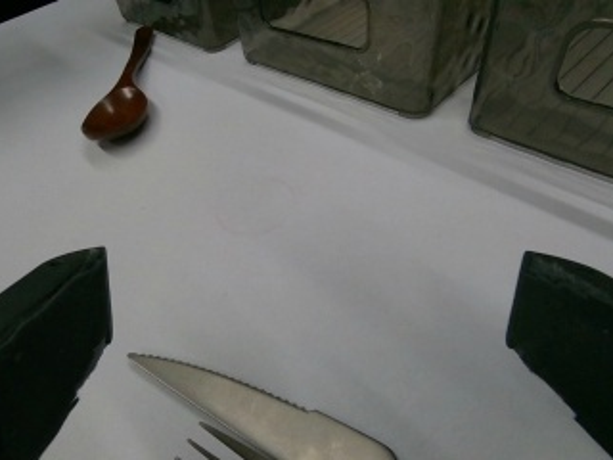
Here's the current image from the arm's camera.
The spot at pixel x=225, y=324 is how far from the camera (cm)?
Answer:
15.9 cm
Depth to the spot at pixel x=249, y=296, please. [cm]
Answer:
16.7 cm
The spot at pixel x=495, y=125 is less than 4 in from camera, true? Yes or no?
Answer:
No
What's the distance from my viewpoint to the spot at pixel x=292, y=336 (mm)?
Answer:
154 mm
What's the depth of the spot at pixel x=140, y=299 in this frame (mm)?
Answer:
171 mm
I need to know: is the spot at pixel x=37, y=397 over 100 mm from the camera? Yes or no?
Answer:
No
